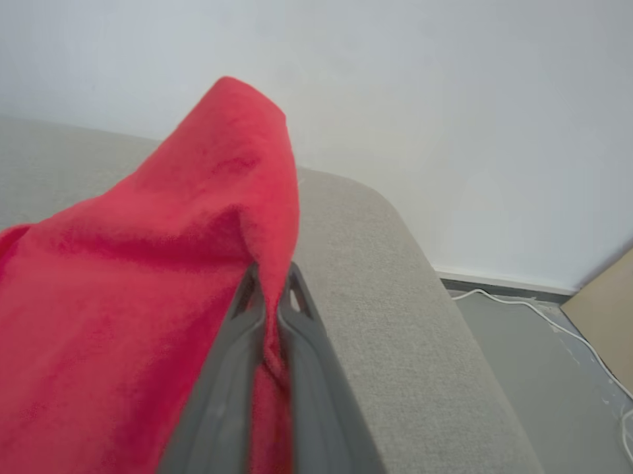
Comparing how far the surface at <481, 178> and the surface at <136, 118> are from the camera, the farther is the surface at <481, 178>.
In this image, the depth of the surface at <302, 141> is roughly 56.6 centimeters.
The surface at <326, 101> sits 52.5 centimeters from the camera.
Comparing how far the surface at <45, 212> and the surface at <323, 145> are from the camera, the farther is the surface at <323, 145>.
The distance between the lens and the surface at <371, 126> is 56.7 centimeters.
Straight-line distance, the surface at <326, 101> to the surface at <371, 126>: 9.3 centimeters.
